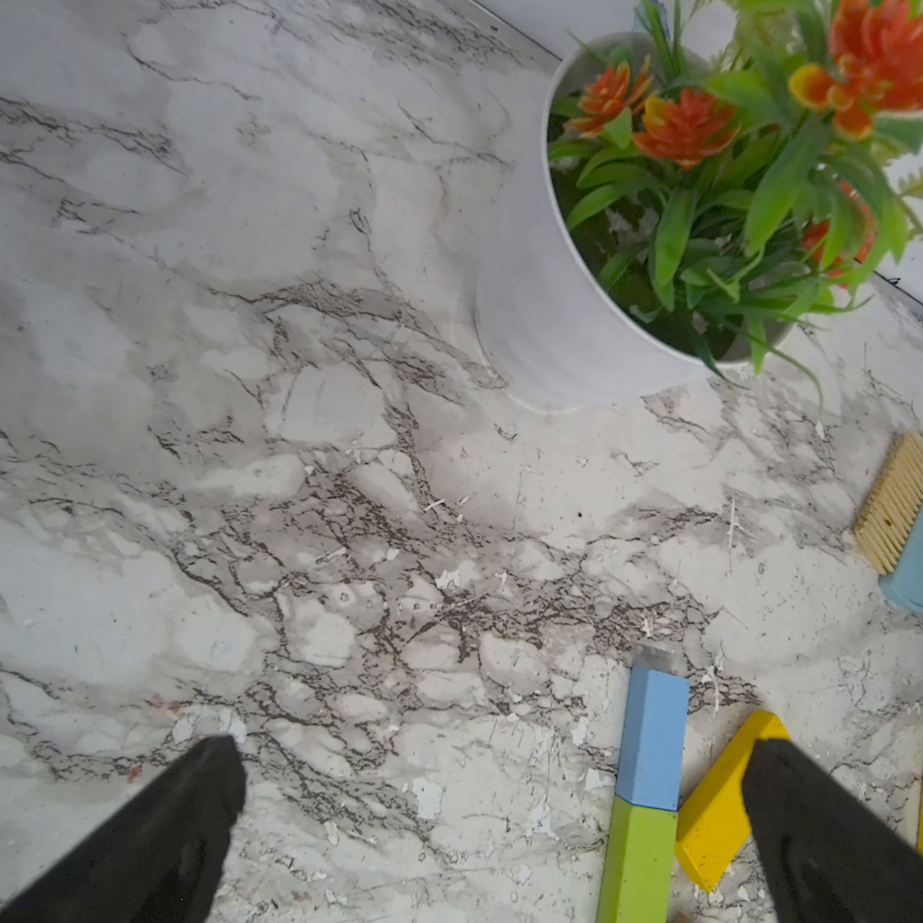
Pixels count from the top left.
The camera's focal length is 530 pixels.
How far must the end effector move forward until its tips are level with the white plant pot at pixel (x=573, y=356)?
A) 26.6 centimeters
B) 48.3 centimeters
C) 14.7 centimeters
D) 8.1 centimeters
C
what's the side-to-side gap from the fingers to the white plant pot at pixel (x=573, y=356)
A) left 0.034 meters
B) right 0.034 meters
B
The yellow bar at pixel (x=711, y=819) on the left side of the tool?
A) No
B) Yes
A
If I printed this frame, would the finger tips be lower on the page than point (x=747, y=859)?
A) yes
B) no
B
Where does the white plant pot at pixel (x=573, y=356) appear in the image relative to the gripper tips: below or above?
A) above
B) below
A
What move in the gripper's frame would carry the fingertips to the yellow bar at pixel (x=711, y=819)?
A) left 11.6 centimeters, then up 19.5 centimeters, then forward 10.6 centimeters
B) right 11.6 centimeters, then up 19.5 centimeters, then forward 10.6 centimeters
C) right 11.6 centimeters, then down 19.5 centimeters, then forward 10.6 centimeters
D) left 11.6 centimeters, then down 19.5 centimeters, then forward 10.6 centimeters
C
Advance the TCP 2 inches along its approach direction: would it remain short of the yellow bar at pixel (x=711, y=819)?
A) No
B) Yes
B
